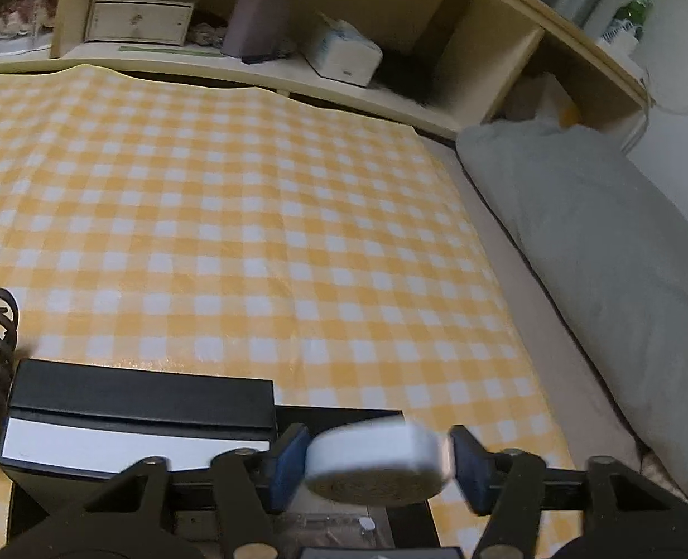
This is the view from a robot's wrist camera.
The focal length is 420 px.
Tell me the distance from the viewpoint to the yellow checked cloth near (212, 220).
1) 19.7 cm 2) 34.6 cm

2)

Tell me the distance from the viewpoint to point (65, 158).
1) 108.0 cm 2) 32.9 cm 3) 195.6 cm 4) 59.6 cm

2)

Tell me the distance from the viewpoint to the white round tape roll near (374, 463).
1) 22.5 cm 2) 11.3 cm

2)

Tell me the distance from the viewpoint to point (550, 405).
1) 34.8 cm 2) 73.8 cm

1)

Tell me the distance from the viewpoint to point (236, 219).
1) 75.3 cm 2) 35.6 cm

2)

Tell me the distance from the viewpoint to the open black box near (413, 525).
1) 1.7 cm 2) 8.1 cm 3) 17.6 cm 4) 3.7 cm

3)

